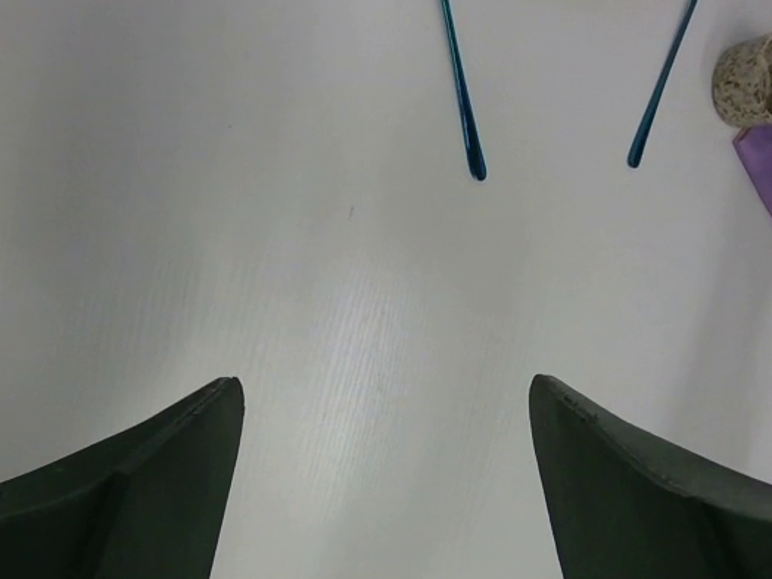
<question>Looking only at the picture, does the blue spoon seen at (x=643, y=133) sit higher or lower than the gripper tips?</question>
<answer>higher</answer>
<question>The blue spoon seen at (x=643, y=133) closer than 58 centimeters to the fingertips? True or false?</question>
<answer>true</answer>
